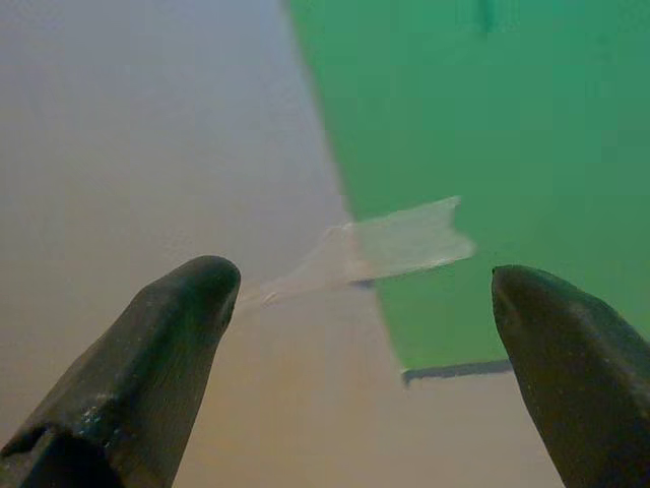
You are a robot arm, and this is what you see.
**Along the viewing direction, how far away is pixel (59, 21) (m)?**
It's roughly 0.239 m from the lens.

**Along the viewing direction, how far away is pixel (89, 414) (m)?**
It's roughly 0.054 m from the lens.

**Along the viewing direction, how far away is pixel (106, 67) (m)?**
It's roughly 0.249 m from the lens.

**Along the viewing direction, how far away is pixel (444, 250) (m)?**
It's roughly 0.276 m from the lens.

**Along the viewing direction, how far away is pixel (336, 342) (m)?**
It's roughly 0.329 m from the lens.

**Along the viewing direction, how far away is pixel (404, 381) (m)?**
It's roughly 0.331 m from the lens.

